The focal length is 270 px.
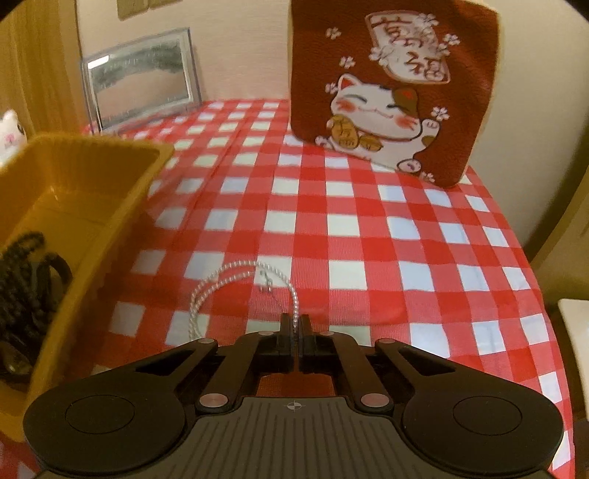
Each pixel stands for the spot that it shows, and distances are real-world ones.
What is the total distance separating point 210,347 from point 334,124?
0.998 ft

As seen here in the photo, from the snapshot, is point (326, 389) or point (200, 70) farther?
point (200, 70)

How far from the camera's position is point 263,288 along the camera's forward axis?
0.644ft

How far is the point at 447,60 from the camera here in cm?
18.9

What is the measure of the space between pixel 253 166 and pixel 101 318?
0.748 ft

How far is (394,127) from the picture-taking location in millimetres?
271

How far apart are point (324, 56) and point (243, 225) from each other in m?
0.220

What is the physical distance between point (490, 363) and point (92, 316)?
303 millimetres

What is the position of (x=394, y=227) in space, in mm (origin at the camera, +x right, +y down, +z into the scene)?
(93, -26, 240)

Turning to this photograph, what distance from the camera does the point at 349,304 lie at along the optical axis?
18.8 centimetres

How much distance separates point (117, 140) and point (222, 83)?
34.7 cm

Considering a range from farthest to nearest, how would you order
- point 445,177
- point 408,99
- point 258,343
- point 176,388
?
point 445,177 → point 408,99 → point 258,343 → point 176,388

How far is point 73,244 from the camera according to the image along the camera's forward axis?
214mm

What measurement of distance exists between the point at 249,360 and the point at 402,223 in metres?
0.212

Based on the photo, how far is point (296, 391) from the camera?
0.485ft

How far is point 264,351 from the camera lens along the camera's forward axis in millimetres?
92

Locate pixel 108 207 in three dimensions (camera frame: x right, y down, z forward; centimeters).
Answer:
(-20.2, -5.2, 24.7)

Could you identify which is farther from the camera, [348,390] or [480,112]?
[480,112]

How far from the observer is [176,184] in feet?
0.942

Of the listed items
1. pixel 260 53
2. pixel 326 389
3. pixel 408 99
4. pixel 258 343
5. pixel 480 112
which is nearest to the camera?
pixel 258 343

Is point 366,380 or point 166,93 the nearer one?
point 366,380

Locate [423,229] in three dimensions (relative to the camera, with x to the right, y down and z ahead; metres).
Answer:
(0.121, -0.024, 0.237)

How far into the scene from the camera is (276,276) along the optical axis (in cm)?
20.3
